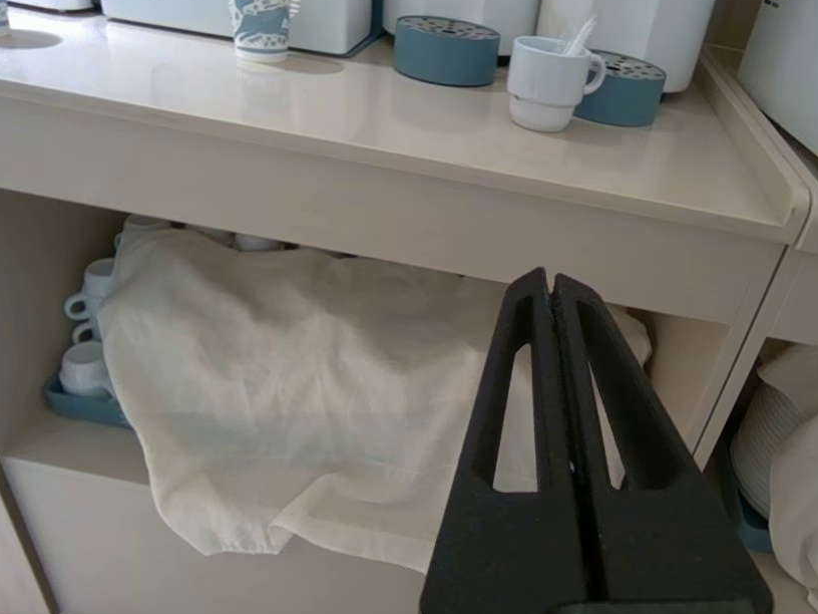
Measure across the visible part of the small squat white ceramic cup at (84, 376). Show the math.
True size ≈ 7.5 cm
Endpoints: (76, 344), (90, 397)
Size in pixels = √((90 - 76)² + (397 - 344)²) = 55 px
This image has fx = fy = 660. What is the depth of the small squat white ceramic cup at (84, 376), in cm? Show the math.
Depth = focal length × true size / size in pixels = 660 × 7.5 / 55 = 90.0 cm
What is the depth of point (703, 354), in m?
0.653
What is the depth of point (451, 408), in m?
0.795
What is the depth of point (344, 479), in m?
0.840
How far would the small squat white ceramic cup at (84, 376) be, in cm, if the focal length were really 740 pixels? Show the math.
Depth = focal length × true size / size in pixels = 740 × 7.5 / 55 = 100.9 cm
